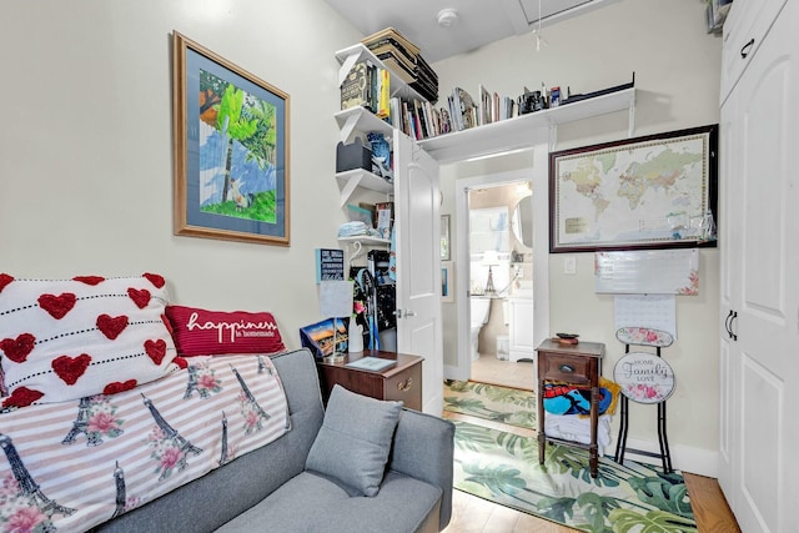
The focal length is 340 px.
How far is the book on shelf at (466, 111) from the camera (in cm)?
246.7
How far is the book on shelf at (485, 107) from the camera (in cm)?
239.6
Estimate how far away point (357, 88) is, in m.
2.15
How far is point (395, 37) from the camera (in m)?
2.21
